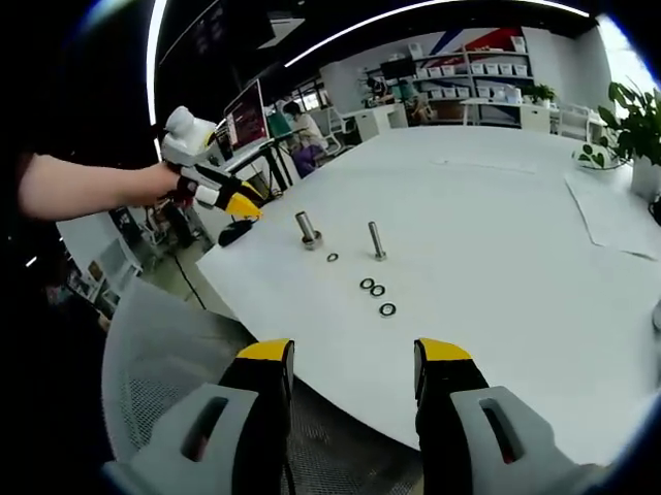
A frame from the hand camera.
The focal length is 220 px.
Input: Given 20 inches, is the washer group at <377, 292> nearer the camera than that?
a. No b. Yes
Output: b. Yes
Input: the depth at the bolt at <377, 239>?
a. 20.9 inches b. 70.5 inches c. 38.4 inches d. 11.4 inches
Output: d. 11.4 inches
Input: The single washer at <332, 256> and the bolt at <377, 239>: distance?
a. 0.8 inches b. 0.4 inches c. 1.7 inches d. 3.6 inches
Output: d. 3.6 inches
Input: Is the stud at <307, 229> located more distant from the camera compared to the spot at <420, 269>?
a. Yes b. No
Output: a. Yes
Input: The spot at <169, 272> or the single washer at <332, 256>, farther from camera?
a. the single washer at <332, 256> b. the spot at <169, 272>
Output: b. the spot at <169, 272>
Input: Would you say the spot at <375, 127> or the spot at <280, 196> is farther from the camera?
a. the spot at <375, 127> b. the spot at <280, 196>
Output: a. the spot at <375, 127>
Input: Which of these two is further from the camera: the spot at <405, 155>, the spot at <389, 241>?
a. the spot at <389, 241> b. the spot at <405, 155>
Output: b. the spot at <405, 155>
